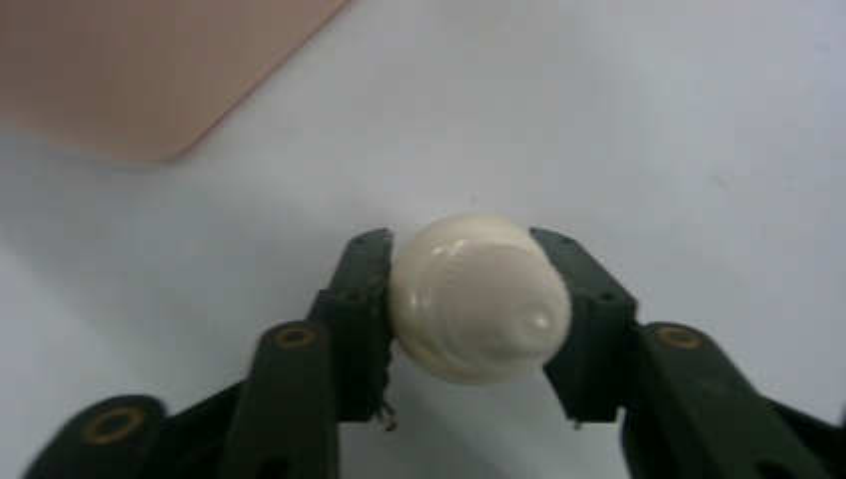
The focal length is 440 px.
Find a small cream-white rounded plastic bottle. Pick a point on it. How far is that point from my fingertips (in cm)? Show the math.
Where the fingertips would meet: pixel (456, 264), depth ≈ 11.2 cm
Small cream-white rounded plastic bottle: pixel (479, 298), depth ≈ 7.2 cm
Ahead = object depth - fingertip depth = 7.2 - 11.2 = -4.0 cm
Right of the fingertips ≈ 0.1 cm
Down from the fingertips ≈ 0.3 cm
Total distance = √(ahead² + right² + down²) = √((-4.0)² + 0.1² + 0.3²) = 4.0 cm
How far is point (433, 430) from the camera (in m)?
0.12
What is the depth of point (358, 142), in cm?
12.8
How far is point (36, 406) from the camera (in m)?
0.12
